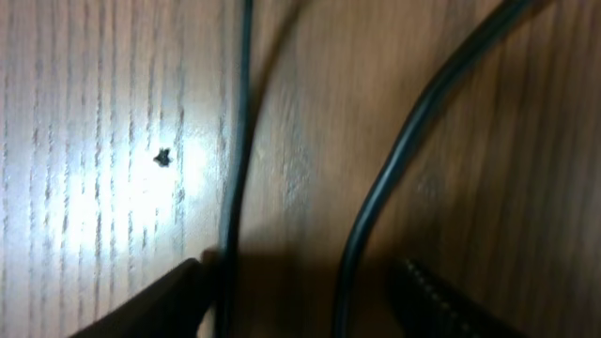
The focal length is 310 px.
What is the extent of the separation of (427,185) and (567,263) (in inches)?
2.07

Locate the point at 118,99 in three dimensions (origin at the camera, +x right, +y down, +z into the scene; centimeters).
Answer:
(-5.7, -2.1, 9.4)

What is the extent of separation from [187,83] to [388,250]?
8.2 cm

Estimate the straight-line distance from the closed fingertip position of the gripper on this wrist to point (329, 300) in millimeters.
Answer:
13

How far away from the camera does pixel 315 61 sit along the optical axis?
0.304ft

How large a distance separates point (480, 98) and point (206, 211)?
9.2 centimetres

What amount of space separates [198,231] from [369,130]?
62mm

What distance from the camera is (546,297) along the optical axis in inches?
3.85

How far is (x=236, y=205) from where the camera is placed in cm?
9.6

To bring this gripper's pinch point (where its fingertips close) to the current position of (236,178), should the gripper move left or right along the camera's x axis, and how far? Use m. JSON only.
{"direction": "left", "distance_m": 0.020}

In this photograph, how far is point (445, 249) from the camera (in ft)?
0.318

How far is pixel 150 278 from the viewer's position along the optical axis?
0.098 m

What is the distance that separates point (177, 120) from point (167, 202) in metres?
0.026

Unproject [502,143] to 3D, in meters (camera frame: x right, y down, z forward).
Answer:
(0.062, -0.008, 0.094)

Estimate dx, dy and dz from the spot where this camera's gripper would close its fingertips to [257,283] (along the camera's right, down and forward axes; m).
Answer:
(-0.014, 0.003, 0.003)

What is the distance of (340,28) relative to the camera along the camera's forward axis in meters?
0.092

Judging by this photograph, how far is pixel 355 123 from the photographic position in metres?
0.094

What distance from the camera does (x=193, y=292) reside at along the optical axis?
8.8 centimetres

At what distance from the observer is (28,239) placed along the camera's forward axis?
9.7 cm

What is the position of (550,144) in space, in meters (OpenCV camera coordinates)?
(0.077, -0.008, 0.094)

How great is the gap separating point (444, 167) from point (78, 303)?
0.412ft
